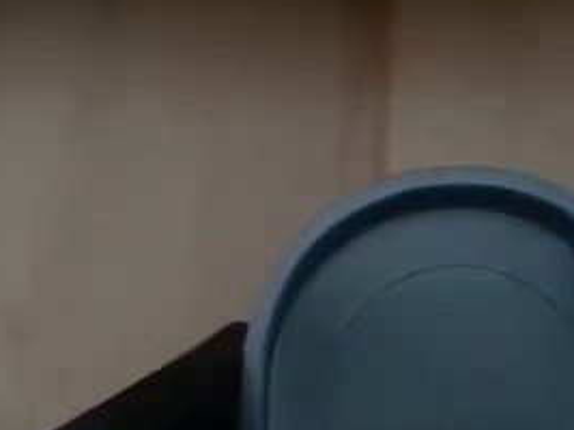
In this image, the depth of the pale blue-grey round lid near (463, 388) is roughly 9.0 centimetres.
From the point at (9, 7) to the point at (443, 130) it is 10.5 centimetres.
Seen from the camera, the point at (471, 72) lies at a depth of 15.3 centimetres.
